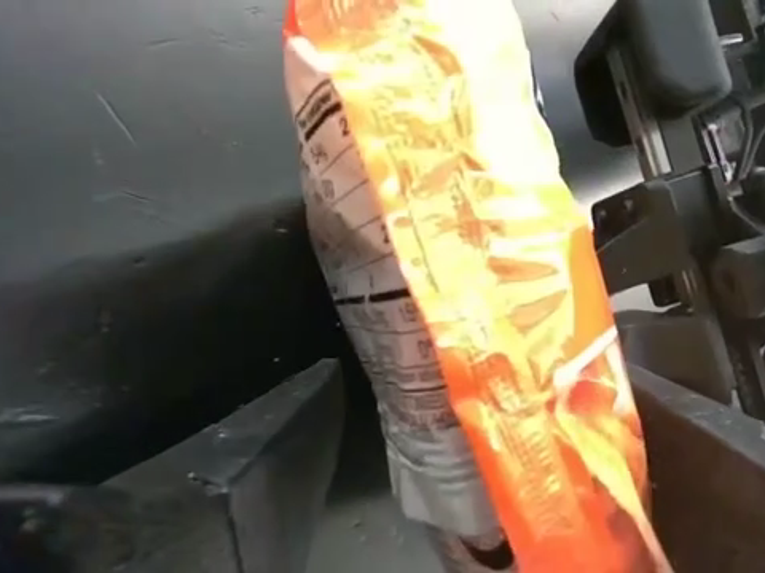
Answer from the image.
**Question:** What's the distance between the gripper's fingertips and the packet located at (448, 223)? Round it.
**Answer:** About 0.05 metres.

